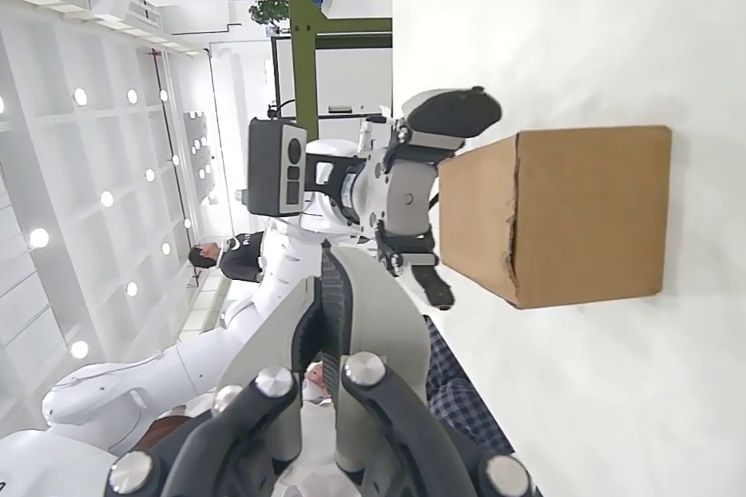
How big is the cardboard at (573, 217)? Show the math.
Real size ≈ 11.8 cm
Opposite edges: (440, 223), (667, 214)
Size in pixels = sqrt((667 - 440)^2 + (223 - 214)^2) = 227 px
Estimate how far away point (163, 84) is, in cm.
634.3
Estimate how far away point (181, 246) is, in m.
6.570
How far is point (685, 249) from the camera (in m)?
0.167
